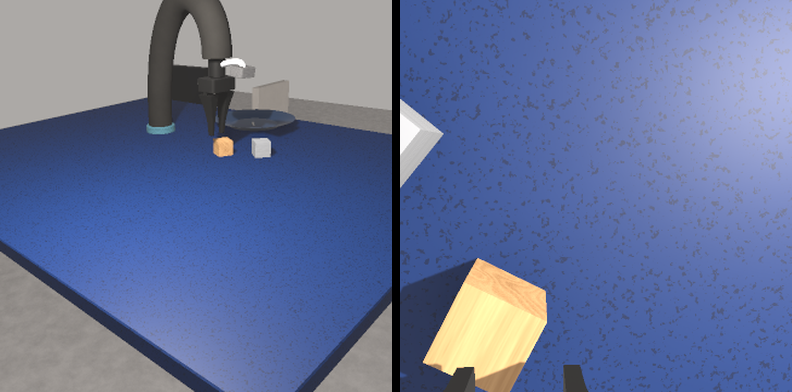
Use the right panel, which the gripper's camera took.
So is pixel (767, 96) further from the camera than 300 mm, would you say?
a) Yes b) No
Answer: b
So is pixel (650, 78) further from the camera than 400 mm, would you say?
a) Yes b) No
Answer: b
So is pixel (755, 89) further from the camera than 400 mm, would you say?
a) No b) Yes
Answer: a
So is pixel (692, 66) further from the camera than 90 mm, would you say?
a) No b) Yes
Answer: b
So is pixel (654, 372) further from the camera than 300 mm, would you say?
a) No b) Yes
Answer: a
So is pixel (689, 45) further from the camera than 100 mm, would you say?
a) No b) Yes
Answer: b
